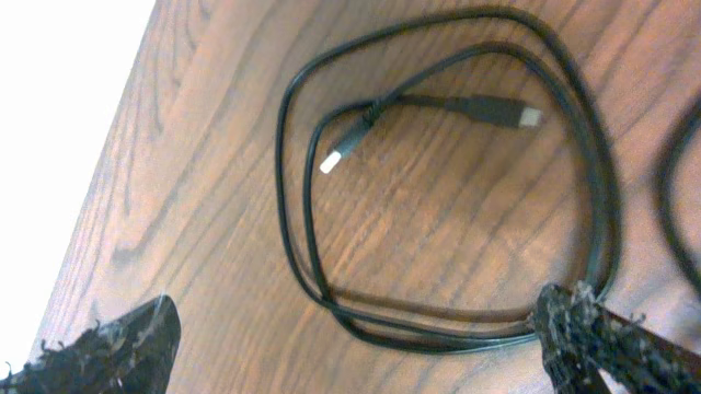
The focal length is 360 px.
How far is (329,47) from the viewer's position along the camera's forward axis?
7.08 inches

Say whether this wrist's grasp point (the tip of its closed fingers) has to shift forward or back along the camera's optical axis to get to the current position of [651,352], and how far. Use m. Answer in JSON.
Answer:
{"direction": "back", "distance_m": 0.032}

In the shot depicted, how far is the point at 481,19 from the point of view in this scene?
5.68 inches

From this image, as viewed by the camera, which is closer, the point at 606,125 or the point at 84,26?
the point at 606,125

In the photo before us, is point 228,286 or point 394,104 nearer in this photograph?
point 394,104

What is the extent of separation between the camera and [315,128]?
0.602 ft

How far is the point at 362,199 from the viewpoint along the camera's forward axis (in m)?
0.174

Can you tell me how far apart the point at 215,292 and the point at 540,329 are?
0.194 metres

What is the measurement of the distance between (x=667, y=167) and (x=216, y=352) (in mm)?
248

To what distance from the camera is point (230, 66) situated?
8.42 inches

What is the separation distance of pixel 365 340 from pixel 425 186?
0.081m

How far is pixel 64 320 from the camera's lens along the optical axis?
1.070ft

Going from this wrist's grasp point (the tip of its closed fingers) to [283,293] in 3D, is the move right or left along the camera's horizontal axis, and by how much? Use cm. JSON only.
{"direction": "left", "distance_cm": 3.6}

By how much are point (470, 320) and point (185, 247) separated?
0.185m

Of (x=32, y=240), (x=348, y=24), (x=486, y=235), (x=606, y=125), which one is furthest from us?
(x=32, y=240)

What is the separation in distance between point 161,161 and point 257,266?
0.360 feet

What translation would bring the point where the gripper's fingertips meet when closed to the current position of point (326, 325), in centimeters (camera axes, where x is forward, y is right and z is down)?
(9.1, -1.0, 3.3)

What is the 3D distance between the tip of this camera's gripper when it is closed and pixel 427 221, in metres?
0.077

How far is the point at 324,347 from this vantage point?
0.187 metres

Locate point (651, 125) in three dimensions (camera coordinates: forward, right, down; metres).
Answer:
(0.119, 0.103, -0.024)

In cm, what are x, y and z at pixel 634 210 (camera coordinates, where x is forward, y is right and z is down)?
(12.2, 10.0, 0.5)

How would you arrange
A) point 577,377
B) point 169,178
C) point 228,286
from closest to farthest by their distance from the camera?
point 577,377 < point 228,286 < point 169,178

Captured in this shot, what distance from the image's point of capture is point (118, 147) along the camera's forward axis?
0.275m

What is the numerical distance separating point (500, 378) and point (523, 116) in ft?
0.350

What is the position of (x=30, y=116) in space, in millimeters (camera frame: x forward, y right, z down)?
(246, -221, -55)

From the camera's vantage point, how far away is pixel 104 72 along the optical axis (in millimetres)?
263

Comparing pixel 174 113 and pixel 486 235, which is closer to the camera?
pixel 486 235
